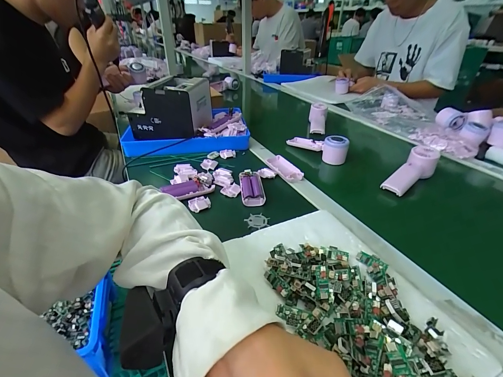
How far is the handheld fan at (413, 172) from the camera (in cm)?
53.9
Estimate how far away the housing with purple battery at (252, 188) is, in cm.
51.6
